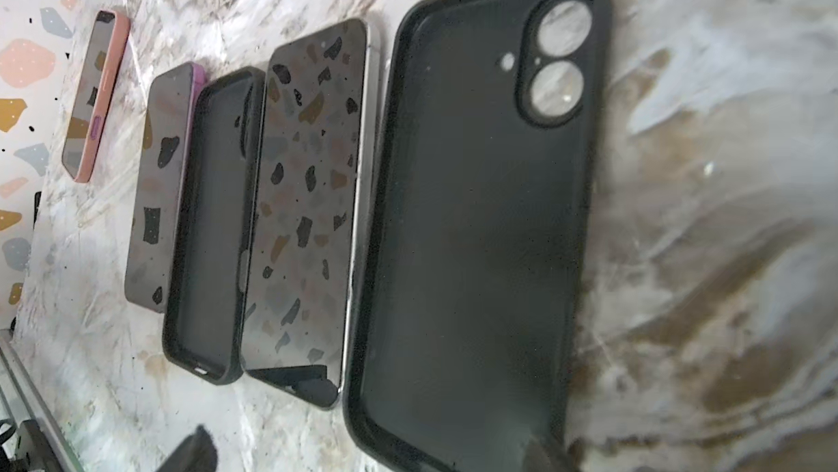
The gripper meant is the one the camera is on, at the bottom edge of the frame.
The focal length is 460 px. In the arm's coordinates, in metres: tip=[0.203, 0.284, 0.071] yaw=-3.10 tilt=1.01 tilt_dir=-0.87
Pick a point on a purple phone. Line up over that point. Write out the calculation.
Purple phone: at (162, 185)
Where the gripper would land: (498, 416)
Gap right in the picture ≈ -0.215 m
Gap up in the picture ≈ 0.107 m
Picture right, in the arm's axes = (cos(yaw), sin(yaw)) = (cos(-3.10), sin(-3.10)) = (-0.999, -0.042)
Picture up, in the arm's axes = (-sin(yaw), cos(yaw)) = (0.042, -0.999)
Move = gap right × picture right + gap up × picture up = -0.215 × (-0.999, -0.042) + 0.107 × (0.042, -0.999) = (0.219, -0.098) m
New position = tip + move = (0.203, 0.284) + (0.219, -0.098) = (0.422, 0.186) m
Length of the move = √(0.219² + (-0.098)²) = 0.240 m
Lined up before moving (within 0.02 m)? 0.240 ≥ 0.02, so no
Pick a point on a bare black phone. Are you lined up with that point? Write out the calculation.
Bare black phone: at (309, 214)
Where the gripper would land: (498, 416)
Gap right in the picture ≈ -0.077 m
Gap up in the picture ≈ 0.068 m
Picture right, in the arm's axes = (cos(yaw), sin(yaw)) = (cos(-3.10), sin(-3.10)) = (-0.999, -0.042)
Picture up, in the arm's axes = (-sin(yaw), cos(yaw)) = (0.042, -0.999)
Move = gap right × picture right + gap up × picture up = -0.077 × (-0.999, -0.042) + 0.068 × (0.042, -0.999) = (0.080, -0.065) m
New position = tip + move = (0.203, 0.284) + (0.080, -0.065) = (0.283, 0.219) m
Length of the move = √(0.080² + (-0.065)²) = 0.103 m
Lined up (within 0.02 m)? 0.103 ≥ 0.02, so no
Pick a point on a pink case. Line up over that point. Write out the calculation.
Pink case: at (94, 93)
Where the gripper would land: (498, 416)
Gap right in the picture ≈ -0.364 m
Gap up in the picture ≈ 0.217 m
Picture right, in the arm's axes = (cos(yaw), sin(yaw)) = (cos(-3.10), sin(-3.10)) = (-0.999, -0.042)
Picture up, in the arm's axes = (-sin(yaw), cos(yaw)) = (0.042, -0.999)
Move = gap right × picture right + gap up × picture up = -0.364 × (-0.999, -0.042) + 0.217 × (0.042, -0.999) = (0.373, -0.201) m
New position = tip + move = (0.203, 0.284) + (0.373, -0.201) = (0.576, 0.083) m
Length of the move = √(0.373² + (-0.201)²) = 0.424 m
Lined up before moving (within 0.02 m)? 0.424 ≥ 0.02, so no
